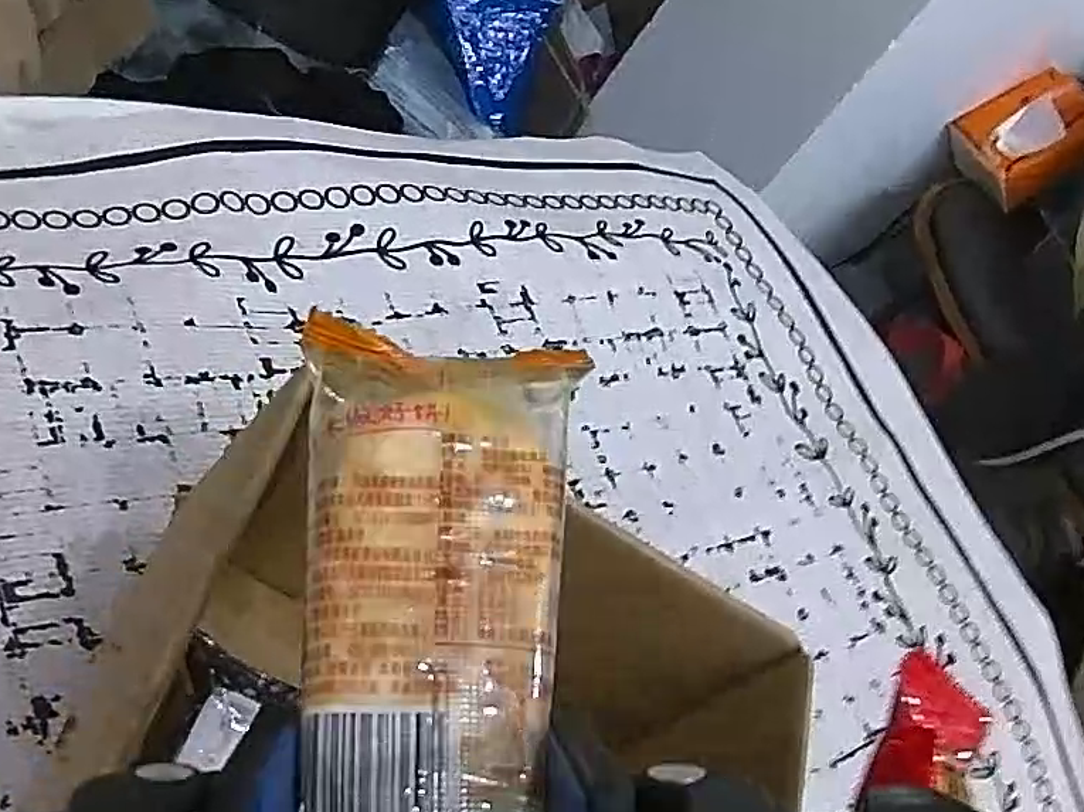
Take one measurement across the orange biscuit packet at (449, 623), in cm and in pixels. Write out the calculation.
Real size: about 3.4 cm
Endpoints: (304, 614), (556, 631)
Size in pixels = sqrt((556 - 304)^2 + (631 - 614)^2) = 253 px
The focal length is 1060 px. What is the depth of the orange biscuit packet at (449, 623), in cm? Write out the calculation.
Depth = focal length * real size / size in pixels = 1060 * 3.4 / 253 = 14.2 cm
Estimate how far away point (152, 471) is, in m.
0.31
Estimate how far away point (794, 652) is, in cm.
26.7
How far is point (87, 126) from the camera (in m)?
0.38
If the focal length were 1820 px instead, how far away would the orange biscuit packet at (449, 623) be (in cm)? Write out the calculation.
Depth = focal length * real size / size in pixels = 1820 * 3.4 / 253 = 24.5 cm
